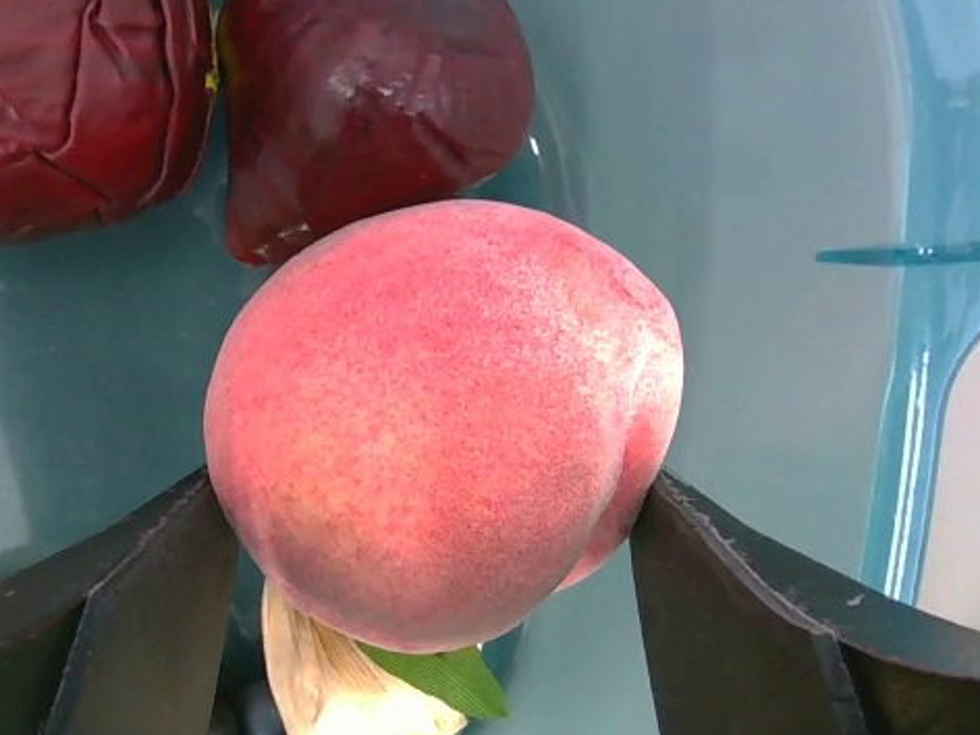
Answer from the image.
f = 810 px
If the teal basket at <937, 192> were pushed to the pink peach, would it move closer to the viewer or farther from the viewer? Closer.
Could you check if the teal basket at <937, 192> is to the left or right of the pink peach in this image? Right.
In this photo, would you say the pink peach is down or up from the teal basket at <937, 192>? Down.
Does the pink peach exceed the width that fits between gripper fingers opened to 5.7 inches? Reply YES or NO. NO.
